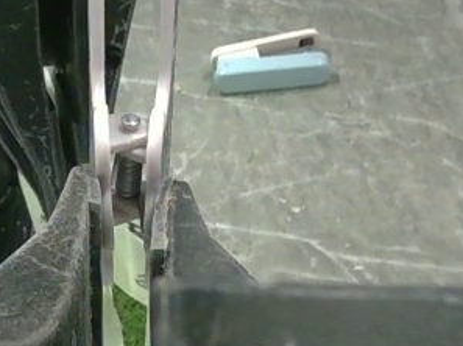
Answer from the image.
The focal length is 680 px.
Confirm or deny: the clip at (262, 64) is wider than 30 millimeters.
Yes.

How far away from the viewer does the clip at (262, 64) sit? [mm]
Depth: 611 millimeters.

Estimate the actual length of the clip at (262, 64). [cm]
About 10.3 centimeters.

